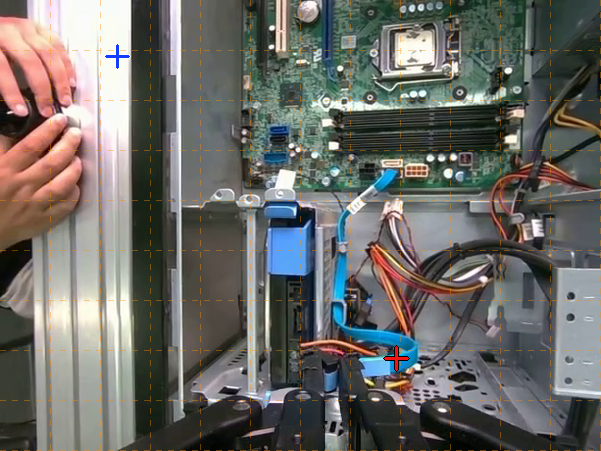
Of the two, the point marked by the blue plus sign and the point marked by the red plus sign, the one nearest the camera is the point marked by the red plus sign.
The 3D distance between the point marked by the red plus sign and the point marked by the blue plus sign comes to forty-two centimetres.
